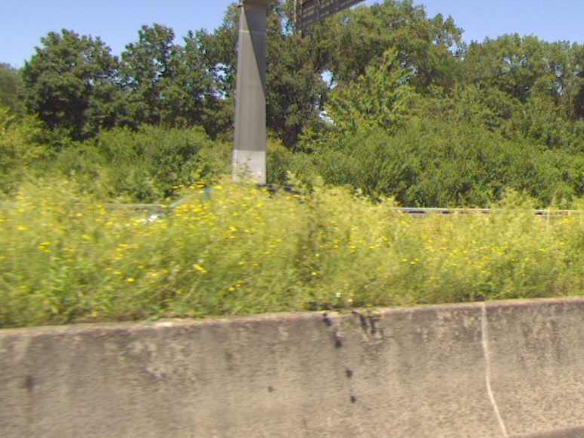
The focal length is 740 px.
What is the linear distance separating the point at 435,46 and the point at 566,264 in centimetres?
7414

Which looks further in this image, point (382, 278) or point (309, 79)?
point (309, 79)

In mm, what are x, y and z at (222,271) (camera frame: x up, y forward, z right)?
(-289, 4351, -382)

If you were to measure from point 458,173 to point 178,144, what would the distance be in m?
11.3

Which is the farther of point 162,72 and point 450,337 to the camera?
point 162,72

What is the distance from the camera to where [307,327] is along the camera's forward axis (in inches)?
163

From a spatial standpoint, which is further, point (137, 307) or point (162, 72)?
point (162, 72)

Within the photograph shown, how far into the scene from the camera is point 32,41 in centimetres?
6280

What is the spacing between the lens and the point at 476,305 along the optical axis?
4.53m

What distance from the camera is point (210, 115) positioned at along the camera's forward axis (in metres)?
65.7

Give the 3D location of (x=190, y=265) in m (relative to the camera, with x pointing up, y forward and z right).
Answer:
(-0.25, 4.39, -0.56)

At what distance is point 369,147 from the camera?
2936 centimetres

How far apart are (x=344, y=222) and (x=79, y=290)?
1.88 metres

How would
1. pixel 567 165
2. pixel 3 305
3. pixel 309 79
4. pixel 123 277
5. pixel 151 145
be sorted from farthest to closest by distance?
1. pixel 309 79
2. pixel 567 165
3. pixel 151 145
4. pixel 123 277
5. pixel 3 305

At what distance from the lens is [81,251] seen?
4.25 metres

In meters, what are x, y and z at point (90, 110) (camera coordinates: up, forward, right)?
(8.25, 61.26, -15.50)

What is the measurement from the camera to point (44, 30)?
66248 mm

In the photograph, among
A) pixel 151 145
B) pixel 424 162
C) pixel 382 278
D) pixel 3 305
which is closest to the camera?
pixel 3 305

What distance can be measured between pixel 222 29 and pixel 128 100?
31.1 feet

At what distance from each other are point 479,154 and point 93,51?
4088cm

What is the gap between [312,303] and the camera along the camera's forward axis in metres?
4.30

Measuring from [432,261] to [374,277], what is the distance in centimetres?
61

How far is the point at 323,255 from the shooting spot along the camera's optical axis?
4918 millimetres
